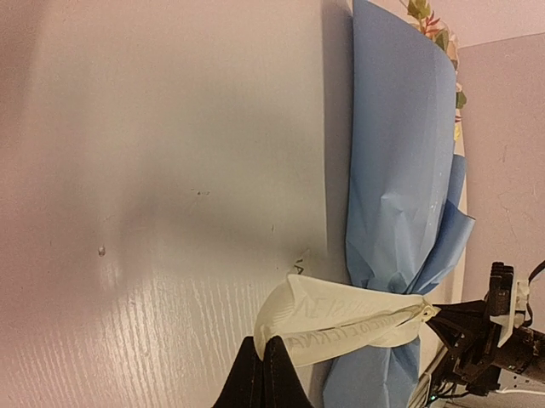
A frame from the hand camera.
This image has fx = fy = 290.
Operator: depth of the paper @ (400, 171)
(Unit: mm) A rough figure will do.
Robot: ~203 mm.
Operator: depth of the spot at pixel (63, 38)
(Unit: mm) A rough figure will do.
Robot: ~107 mm.
Operator: depth of the spot at pixel (261, 26)
(Unit: mm) A rough figure will do.
Robot: ~190 mm.
Operator: depth of the spot at pixel (226, 150)
(Unit: mm) A rough figure will do.
Robot: ~170 mm.
Operator: depth of the spot at pixel (385, 89)
(Unit: mm) A rough figure will do.
Robot: ~212 mm.
Operator: depth of the spot at pixel (415, 139)
(Unit: mm) A rough figure will do.
Robot: ~201 mm.
